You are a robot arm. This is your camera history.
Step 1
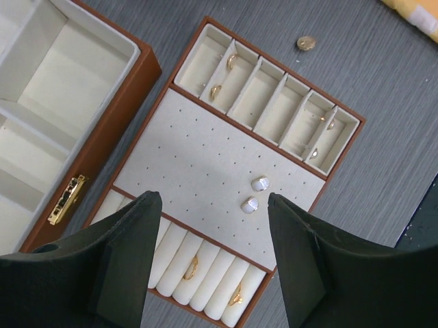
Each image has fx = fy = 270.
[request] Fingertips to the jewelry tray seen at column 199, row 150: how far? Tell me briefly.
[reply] The fingertips are 7.0cm from the jewelry tray seen at column 199, row 150.
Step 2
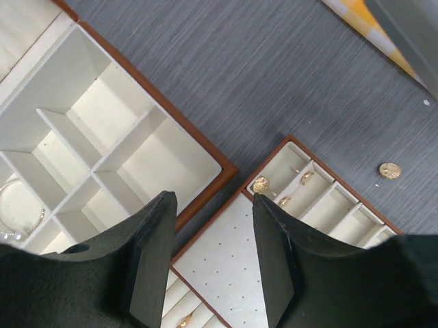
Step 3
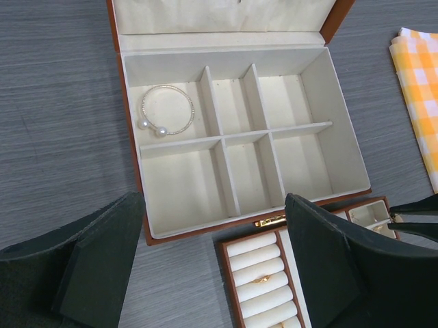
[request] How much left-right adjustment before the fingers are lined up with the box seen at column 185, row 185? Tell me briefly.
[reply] Close to 3.2cm to the left.
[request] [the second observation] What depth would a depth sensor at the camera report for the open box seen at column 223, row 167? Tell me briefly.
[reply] Close to 18.8cm.
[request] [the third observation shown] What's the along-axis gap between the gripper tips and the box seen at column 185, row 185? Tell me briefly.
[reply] The box seen at column 185, row 185 is 8.5cm ahead.
